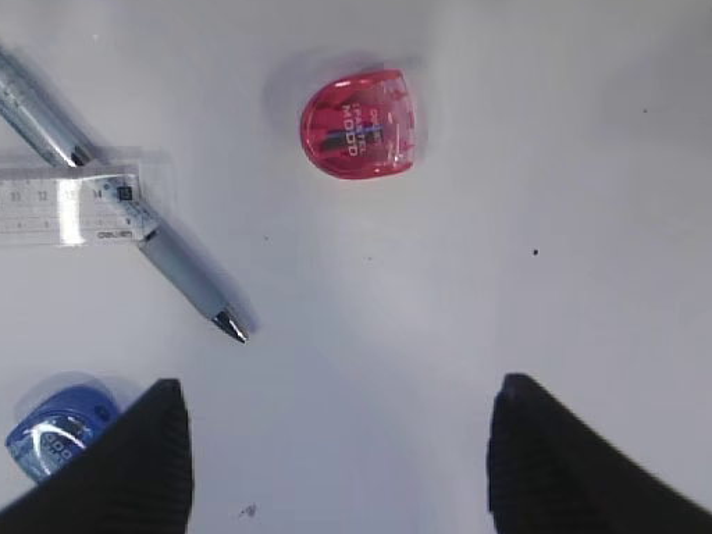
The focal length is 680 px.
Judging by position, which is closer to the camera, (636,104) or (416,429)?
(636,104)

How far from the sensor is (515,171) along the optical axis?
0.851 feet

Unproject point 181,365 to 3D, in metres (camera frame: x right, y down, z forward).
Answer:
(-0.071, 0.040, 0.279)

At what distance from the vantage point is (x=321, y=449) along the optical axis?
289 millimetres

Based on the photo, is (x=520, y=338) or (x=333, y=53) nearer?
(x=333, y=53)

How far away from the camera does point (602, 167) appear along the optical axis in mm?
259

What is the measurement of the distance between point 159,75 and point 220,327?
0.098m

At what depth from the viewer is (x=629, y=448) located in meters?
0.289

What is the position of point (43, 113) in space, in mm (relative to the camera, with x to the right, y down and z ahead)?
(-114, -56, 249)

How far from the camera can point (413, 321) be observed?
275mm

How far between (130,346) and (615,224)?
0.648 feet

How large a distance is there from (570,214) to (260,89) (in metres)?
0.127

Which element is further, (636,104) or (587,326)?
(587,326)

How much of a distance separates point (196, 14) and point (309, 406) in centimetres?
15.9

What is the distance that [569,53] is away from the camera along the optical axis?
9.80 inches

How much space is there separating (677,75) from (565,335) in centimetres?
10.6

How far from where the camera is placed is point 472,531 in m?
0.300

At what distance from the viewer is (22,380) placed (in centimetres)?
28.0

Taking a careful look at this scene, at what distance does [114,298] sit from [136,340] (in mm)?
19

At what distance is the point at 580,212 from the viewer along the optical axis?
0.865 feet

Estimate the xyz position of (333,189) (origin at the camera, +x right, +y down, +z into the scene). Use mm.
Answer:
(-9, -30, 261)
